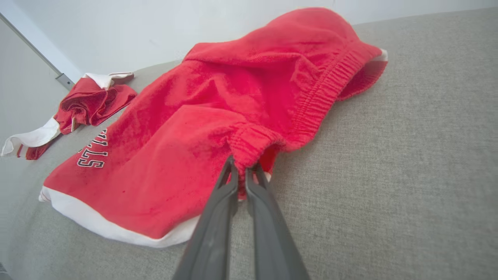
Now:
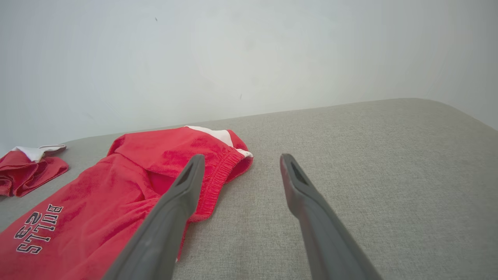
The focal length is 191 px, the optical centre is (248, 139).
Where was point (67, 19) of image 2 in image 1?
out of view
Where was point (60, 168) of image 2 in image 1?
[129, 95]
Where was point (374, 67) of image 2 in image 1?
out of view
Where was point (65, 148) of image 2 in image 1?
[133, 76]
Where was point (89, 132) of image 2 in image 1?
[154, 61]
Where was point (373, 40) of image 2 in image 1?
out of view
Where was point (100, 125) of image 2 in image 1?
[164, 53]
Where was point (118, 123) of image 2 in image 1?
[181, 49]
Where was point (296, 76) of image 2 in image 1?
out of view
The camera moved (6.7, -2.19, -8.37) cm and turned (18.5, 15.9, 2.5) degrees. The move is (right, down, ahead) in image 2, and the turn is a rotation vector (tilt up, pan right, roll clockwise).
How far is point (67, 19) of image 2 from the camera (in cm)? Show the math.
Same point in image 1: out of view, so can't triangulate
Estimated depth ≈ 49.7 cm
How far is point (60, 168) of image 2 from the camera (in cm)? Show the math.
Same point in image 1: (129, 95)
Lens distortion: too large to triangulate
Estimated depth ≈ 33.6 cm
